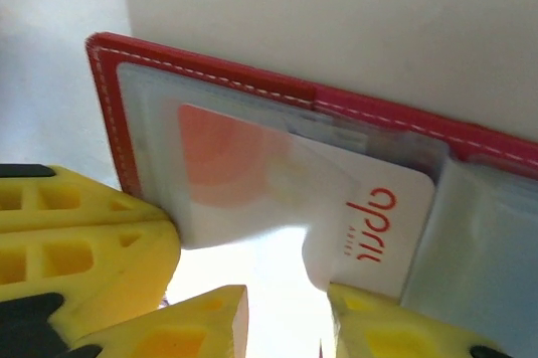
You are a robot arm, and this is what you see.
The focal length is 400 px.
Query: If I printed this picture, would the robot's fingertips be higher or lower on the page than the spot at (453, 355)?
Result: higher
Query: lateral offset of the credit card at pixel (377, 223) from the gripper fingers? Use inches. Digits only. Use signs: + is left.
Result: -0.7
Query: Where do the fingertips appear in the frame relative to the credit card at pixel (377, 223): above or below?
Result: below
